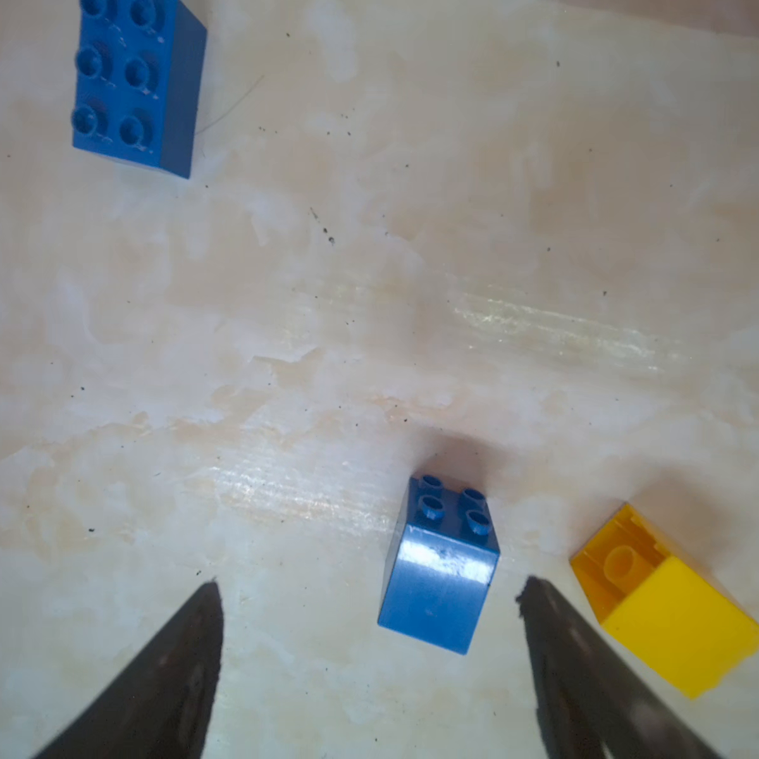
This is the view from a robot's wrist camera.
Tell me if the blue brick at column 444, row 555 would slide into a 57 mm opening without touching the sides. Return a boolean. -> true
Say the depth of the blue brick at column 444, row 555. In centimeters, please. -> about 14.0 cm
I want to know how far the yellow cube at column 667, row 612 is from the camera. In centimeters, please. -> about 13.2 cm
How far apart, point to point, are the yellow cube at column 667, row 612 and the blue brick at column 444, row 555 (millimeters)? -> about 70 mm
